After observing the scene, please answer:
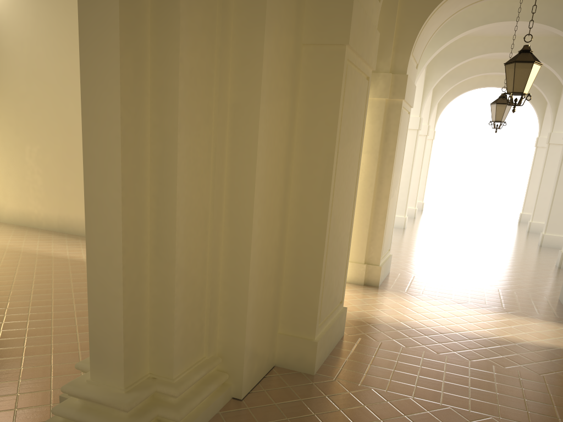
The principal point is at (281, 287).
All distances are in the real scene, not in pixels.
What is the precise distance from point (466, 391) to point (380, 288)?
4.22 meters

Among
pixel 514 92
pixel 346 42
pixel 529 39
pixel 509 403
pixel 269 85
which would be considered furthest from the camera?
pixel 529 39

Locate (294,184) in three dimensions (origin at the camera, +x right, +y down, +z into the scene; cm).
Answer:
(14, -113, 528)

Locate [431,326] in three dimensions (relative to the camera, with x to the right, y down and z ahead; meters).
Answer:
(2.40, 0.62, 7.70)

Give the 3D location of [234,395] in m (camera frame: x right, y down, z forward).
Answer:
(-0.49, 1.12, 5.01)

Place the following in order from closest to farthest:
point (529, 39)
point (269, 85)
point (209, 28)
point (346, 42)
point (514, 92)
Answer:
point (209, 28), point (269, 85), point (346, 42), point (514, 92), point (529, 39)

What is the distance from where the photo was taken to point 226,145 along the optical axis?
437 cm

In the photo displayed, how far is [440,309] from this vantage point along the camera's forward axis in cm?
861

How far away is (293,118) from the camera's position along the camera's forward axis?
5005 millimetres

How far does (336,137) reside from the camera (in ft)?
16.4

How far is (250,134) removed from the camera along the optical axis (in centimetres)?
429

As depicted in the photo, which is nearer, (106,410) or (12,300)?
(106,410)

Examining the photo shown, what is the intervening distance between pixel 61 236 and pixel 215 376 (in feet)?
29.2

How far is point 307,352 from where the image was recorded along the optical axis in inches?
223

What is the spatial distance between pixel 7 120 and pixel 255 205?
35.5ft

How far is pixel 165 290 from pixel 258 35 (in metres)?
2.29

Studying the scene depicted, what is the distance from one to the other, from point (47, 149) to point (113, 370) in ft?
32.8

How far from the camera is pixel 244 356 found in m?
4.86

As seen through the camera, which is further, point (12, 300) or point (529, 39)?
point (529, 39)

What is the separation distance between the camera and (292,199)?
534 centimetres

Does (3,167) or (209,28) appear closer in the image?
(209,28)

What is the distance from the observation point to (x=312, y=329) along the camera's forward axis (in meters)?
5.62

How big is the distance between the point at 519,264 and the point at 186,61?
12.1 meters
